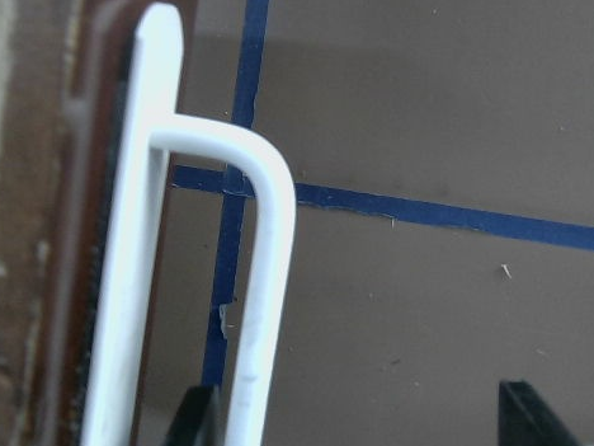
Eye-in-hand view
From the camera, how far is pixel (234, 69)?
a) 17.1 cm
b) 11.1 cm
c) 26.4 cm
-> c) 26.4 cm
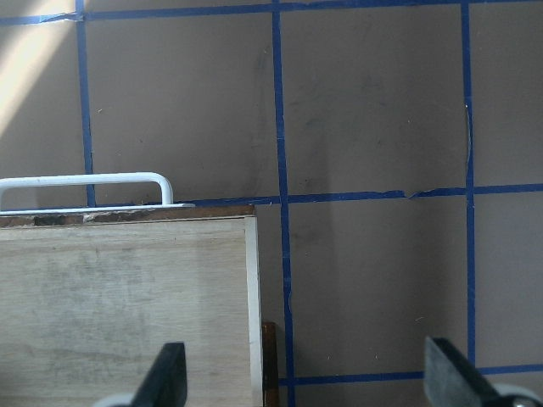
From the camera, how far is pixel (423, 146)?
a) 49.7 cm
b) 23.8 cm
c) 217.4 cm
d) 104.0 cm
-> a) 49.7 cm
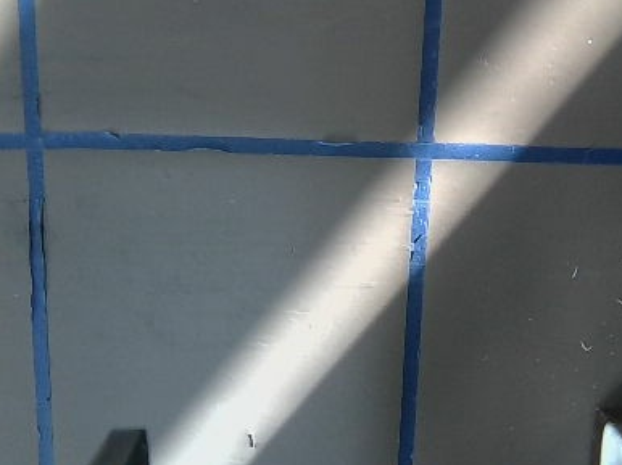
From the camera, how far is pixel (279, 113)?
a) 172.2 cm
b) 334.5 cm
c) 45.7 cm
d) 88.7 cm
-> c) 45.7 cm
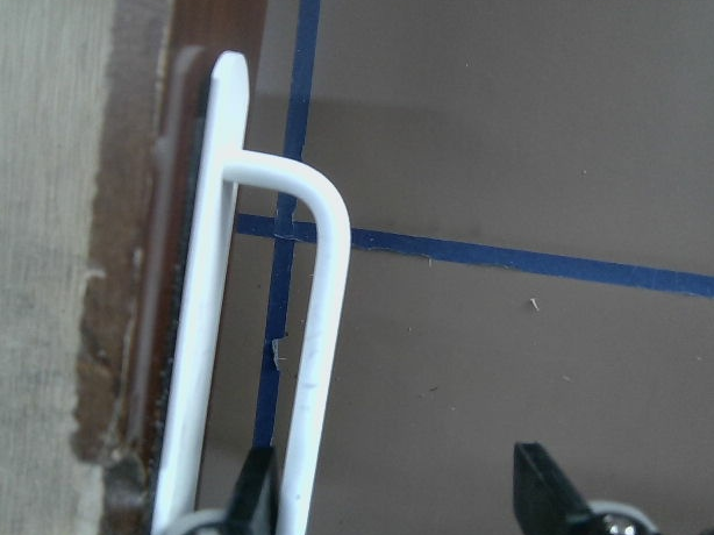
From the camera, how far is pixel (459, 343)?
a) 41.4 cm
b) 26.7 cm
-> b) 26.7 cm
